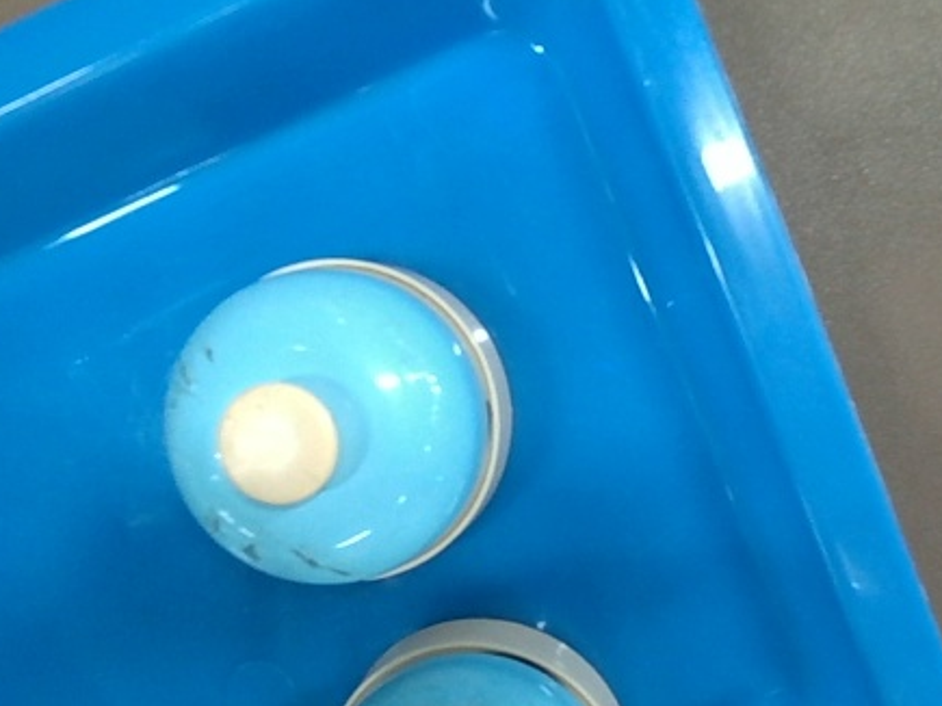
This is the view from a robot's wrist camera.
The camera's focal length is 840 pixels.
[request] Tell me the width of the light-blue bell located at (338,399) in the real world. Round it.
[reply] 6 centimeters
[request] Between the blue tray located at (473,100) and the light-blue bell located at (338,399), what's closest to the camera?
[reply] The light-blue bell
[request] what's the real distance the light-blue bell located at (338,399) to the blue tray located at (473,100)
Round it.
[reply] 7 centimeters
